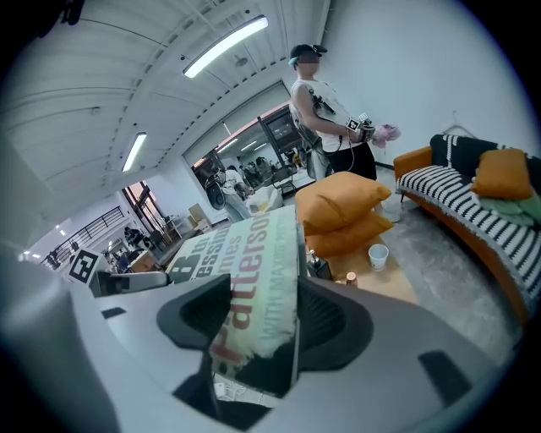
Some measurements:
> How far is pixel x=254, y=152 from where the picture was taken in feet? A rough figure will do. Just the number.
11
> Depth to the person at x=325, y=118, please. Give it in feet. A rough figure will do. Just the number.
2
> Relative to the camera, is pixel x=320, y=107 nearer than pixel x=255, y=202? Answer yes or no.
Yes
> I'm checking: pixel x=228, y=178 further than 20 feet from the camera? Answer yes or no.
No
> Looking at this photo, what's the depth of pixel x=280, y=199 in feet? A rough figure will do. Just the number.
9
